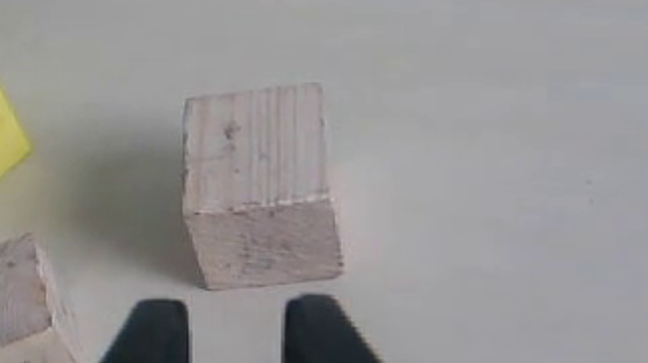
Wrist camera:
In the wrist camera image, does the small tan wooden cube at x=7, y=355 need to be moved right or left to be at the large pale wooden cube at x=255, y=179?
Right.

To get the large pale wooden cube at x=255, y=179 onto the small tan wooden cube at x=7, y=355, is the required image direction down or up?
Down.

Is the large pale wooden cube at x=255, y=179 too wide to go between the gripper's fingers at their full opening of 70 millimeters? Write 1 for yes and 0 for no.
0

